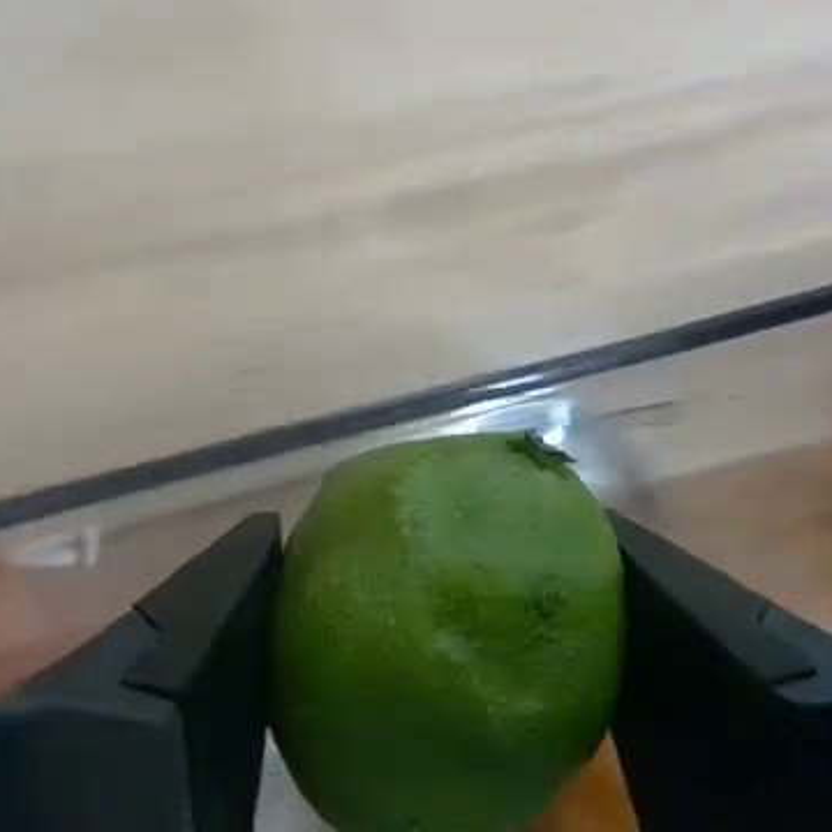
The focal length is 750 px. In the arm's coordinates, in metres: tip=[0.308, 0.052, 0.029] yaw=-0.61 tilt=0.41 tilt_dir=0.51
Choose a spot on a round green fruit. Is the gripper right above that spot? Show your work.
Round green fruit: pixel (444, 629)
Going straight down, the gripper lands at: (432, 554)
Error right in the image ≈ -0.008 m
Error up in the image ≈ -0.003 m
Image right, in the arm's axes = (cos(yaw), sin(yaw)) = (cos(-0.61), sin(-0.61)) = (0.820, -0.573)
Image up, in the arm's axes = (-sin(yaw), cos(yaw)) = (0.573, 0.820)
Move = error right · image right + error up · image up = -0.008 · (0.820, -0.573) + (-0.003) · (0.573, 0.820) = (-0.008, 0.002) m
Goal = tip + move = (0.308, 0.052) + (-0.008, 0.002) = (0.300, 0.054) m
Distance to move = √((-0.008)² + 0.002²) = 0.008 m
Lined up (within 0.02 m)? 0.008 < 0.02, so yes
